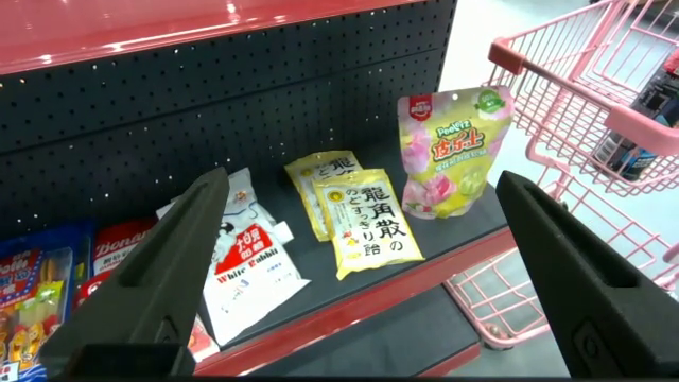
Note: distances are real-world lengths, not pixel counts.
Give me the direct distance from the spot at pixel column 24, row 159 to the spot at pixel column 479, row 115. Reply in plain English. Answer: The distance is about 62 centimetres.
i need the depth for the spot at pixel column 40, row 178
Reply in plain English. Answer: Looks like 49 centimetres.
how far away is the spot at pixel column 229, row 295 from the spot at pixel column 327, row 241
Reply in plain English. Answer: 16 centimetres
